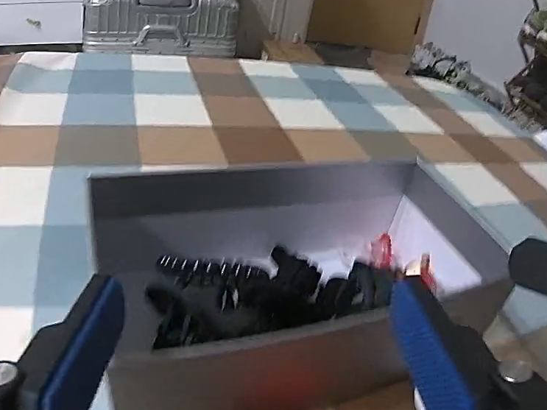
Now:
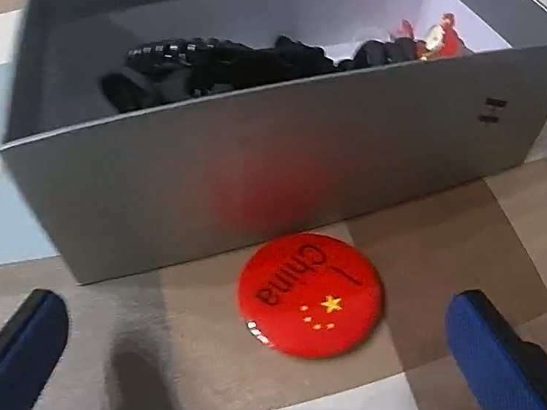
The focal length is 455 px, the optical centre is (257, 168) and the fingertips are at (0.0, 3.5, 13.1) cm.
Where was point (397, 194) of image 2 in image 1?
[372, 387]
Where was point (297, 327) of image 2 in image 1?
out of view
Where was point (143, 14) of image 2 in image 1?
[170, 222]
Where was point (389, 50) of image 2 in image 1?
[375, 277]
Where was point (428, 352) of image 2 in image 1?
out of view
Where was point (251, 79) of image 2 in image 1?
[271, 319]
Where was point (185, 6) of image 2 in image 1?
[204, 219]
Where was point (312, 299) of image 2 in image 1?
out of view
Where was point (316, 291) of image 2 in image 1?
out of view
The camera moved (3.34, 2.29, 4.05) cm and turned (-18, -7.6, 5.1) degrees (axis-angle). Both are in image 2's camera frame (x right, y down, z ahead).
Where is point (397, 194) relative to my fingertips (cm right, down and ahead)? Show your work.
In image 1: (372, 387)
Lens distortion: too large to triangulate
Depth by eye ≈ 15.2 cm
Right of the camera = (x - centre x) × depth / focal length = (397 - 257) × 15.2 / 455 = 4.7 cm
Down from the camera = (y - centre y) × depth / focal length = (194 - 168) × 15.2 / 455 = 0.9 cm
From the fingertips = (right, down, depth) - fingertips = (4.7, 0.9, 15.2) - (0.0, 3.5, 13.1) = (4.7, -2.6, 2.1) cm
Between the fingers? no
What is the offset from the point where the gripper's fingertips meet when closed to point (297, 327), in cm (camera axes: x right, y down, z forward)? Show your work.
In image 1: out of view, so can't triangulate
Depth by eye ≈ 12.2 cm
Right of the camera ≈ 1.1 cm
Down from the camera ≈ 4.5 cm
From the fingertips = (right, down, depth) - fingertips = (1.1, 4.5, 12.2) - (0.0, 3.5, 13.1) = (1.1, 1.0, -0.9) cm
Between the fingers? yes
